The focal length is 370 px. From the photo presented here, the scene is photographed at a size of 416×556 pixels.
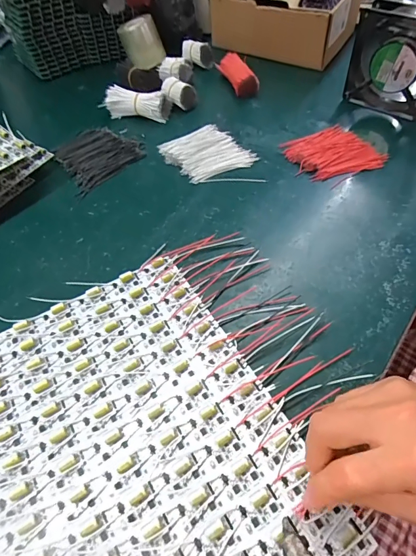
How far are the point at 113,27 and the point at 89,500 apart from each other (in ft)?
2.222

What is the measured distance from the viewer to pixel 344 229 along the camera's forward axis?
1.326 ft

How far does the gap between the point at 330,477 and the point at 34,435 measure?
0.707 feet

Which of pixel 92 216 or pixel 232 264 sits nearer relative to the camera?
pixel 232 264

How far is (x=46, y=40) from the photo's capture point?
60.3 centimetres

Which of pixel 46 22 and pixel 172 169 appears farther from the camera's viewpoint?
pixel 46 22

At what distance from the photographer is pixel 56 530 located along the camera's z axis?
249mm

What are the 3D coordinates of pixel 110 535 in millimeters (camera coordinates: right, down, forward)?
(-64, 169, 245)

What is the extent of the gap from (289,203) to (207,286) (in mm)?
148

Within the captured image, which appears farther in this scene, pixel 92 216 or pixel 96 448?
pixel 92 216

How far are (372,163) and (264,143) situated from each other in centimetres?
14.2

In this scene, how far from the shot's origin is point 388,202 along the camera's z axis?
0.425 meters

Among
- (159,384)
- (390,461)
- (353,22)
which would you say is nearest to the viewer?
(390,461)

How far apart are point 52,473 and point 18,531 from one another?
1.47 inches

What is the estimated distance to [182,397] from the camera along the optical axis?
30.0cm

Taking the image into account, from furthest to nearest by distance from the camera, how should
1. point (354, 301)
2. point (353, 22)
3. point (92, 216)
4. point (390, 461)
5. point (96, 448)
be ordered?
point (353, 22)
point (92, 216)
point (354, 301)
point (96, 448)
point (390, 461)

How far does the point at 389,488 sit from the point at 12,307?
33.7 cm

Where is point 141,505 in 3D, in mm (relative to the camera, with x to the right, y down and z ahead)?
(-46, 155, 256)

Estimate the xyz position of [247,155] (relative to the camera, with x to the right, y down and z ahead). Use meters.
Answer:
(0.052, -0.162, 0.494)

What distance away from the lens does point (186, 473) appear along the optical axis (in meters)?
0.266

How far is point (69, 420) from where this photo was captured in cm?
29.2

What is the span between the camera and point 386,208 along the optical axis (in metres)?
0.421

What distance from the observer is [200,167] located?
477 millimetres
